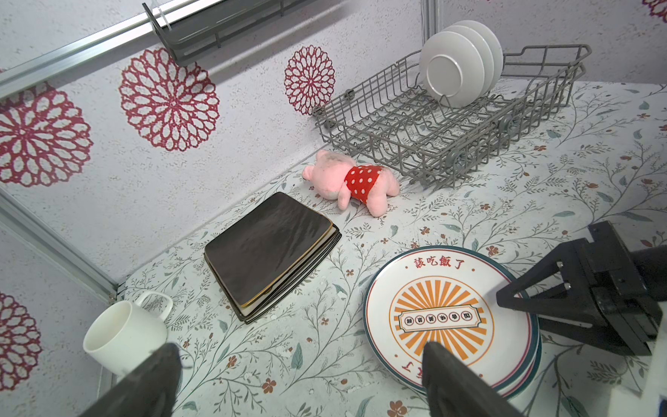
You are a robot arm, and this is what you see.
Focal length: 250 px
Pick the farther one: the spot at (563, 110) or the spot at (462, 16). the spot at (462, 16)
Checking: how far is the spot at (354, 197) from my camera right now? Report lengths in centimetres. 52.4 cm
Which is the far one, the spot at (354, 100) or the spot at (54, 108)? the spot at (354, 100)
